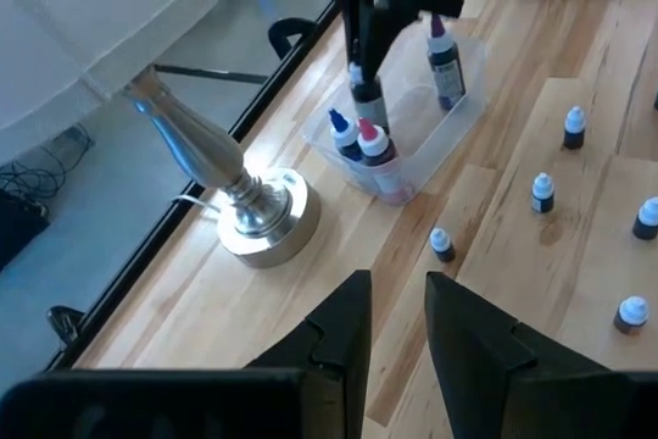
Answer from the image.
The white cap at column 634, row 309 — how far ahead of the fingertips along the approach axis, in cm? about 15.0 centimetres
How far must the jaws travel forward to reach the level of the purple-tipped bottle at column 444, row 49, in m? about 0.370 metres
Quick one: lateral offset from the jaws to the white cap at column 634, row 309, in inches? 7.2 inches to the right
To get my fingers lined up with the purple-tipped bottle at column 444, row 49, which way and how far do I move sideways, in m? 0.072 metres to the right
